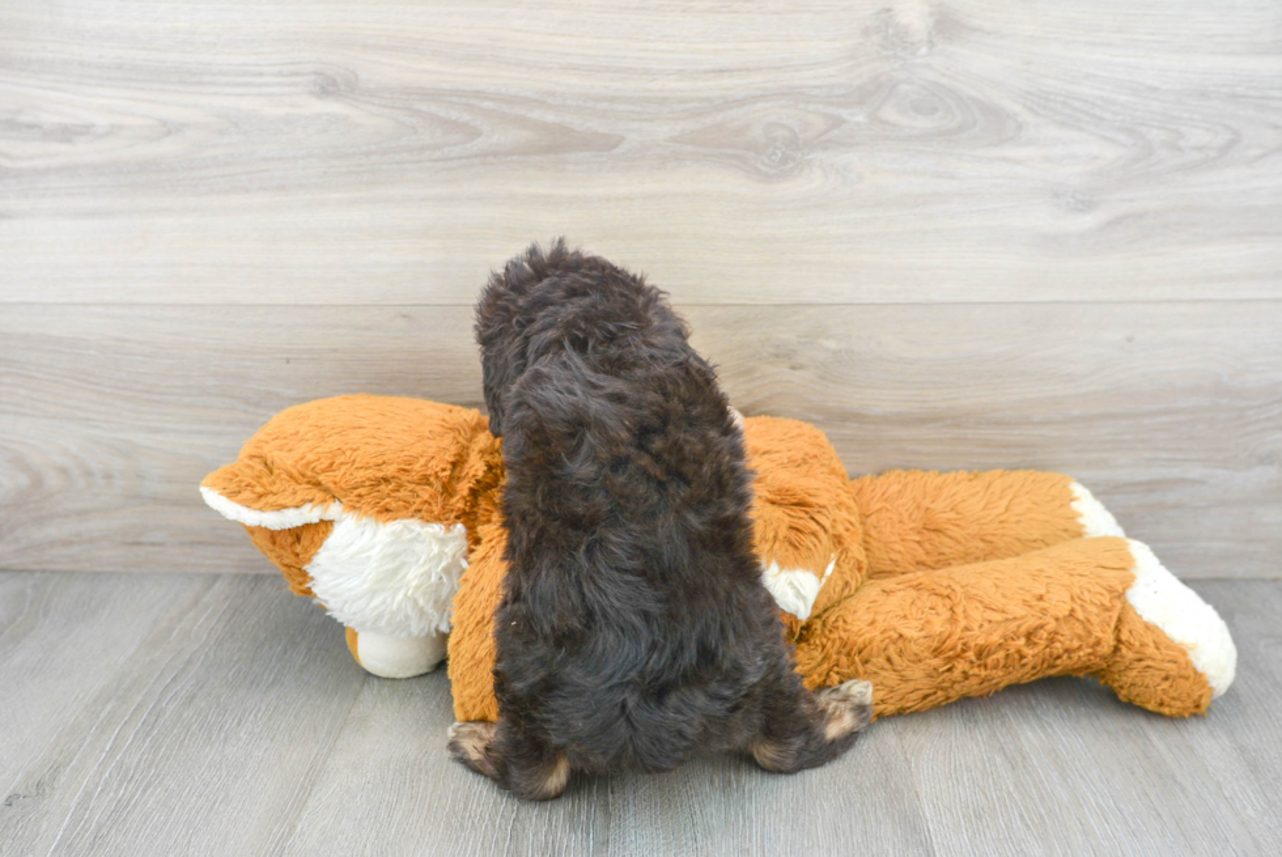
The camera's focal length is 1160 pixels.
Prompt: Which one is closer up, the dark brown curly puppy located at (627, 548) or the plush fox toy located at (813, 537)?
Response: The dark brown curly puppy

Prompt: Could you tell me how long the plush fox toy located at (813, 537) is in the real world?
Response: 61.1 cm

